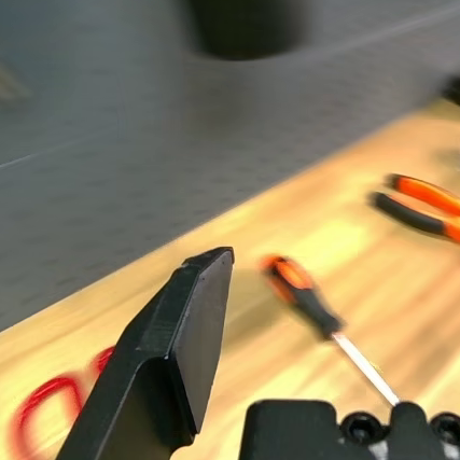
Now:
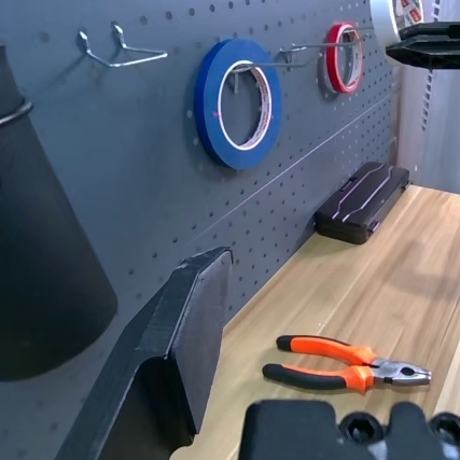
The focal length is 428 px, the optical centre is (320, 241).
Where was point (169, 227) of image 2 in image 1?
[328, 21]
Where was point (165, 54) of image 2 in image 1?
out of view
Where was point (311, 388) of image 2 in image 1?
[412, 224]
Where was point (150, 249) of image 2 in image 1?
[306, 36]
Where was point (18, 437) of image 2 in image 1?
[166, 167]
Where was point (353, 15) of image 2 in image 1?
out of view
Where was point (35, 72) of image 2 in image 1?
out of view
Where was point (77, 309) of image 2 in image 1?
[290, 9]
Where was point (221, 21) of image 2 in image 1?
out of view
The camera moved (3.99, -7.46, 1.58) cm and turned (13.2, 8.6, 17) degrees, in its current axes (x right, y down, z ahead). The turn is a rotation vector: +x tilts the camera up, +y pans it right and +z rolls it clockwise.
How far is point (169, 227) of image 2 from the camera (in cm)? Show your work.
In image 1: (328, 21)
Lens distortion: small
Without the rotation = (328, 21) rotated by (-13.2, -8.6, -17) degrees = (219, 146)
Disparity in y = 146 − 227 = -81 px
Pixels from centre = 146 − 241 = -95 px
Depth = (focal length × move down − pixels from centre × move ahead) / disparity = (428 × (-7.46) − (-95) × 1.58) / (-81) = (-3192.88 − (-150.1)) / (-81) = -3042.78 / (-81) = 37.6 cm
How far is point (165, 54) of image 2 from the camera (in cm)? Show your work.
In image 1: out of view, so can't triangulate
Estimated depth ≈ 32.1 cm
